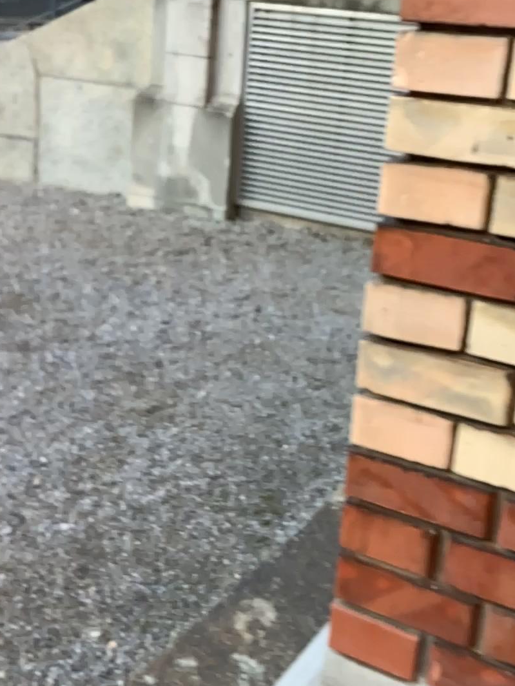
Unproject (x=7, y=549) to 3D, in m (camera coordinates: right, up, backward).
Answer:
(-0.76, -0.63, -3.19)

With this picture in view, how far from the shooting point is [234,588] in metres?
3.09

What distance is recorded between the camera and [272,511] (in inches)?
141

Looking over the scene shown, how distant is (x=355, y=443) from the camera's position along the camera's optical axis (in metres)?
1.25

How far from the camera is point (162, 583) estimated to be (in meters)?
3.10

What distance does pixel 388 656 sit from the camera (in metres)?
1.31

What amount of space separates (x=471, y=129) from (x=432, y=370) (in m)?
0.28

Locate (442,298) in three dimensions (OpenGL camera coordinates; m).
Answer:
(0.20, 0.05, -1.15)

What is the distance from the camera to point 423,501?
1.23m

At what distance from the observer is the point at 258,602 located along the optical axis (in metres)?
3.01

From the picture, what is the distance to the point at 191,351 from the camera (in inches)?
196

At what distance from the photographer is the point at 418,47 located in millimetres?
1089

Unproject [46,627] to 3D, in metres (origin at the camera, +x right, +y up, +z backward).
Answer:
(-0.57, -0.77, -2.85)
